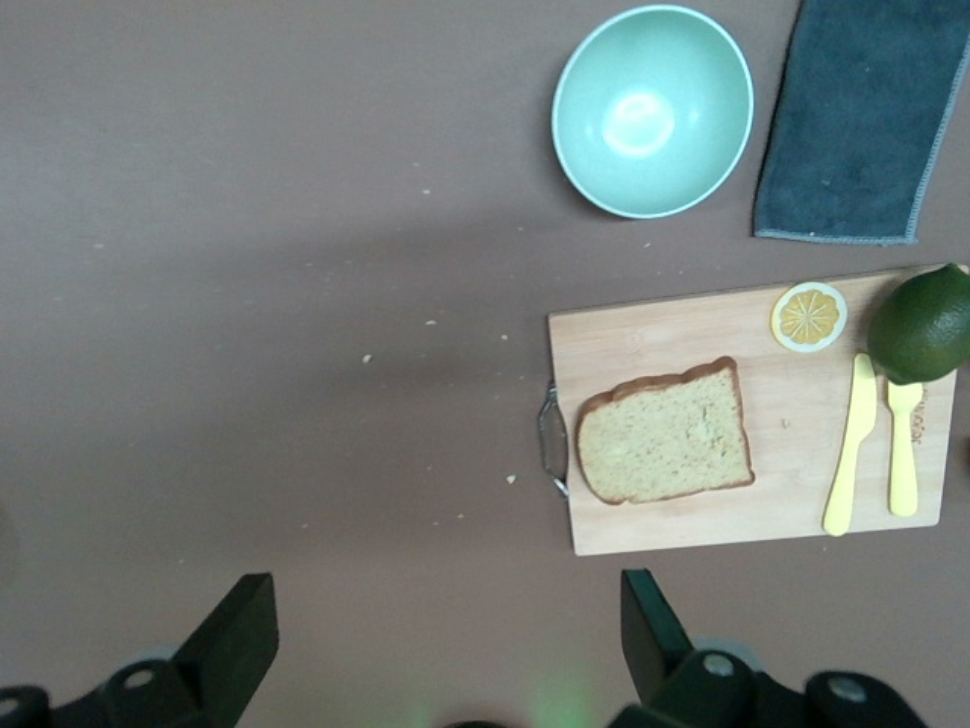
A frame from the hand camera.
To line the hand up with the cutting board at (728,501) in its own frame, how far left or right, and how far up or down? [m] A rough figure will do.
right 0.23, down 0.10
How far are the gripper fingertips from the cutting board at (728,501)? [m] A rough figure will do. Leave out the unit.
0.44
